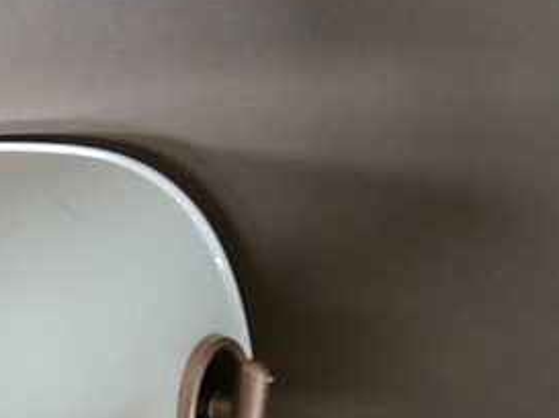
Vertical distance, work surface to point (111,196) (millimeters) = 37
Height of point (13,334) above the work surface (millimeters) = 95
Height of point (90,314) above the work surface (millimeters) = 73
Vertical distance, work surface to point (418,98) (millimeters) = 0
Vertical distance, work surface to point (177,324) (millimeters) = 48
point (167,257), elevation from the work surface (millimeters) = 39
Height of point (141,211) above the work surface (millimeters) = 34
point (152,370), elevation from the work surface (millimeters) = 64
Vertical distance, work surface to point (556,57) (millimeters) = 0
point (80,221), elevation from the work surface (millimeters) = 53
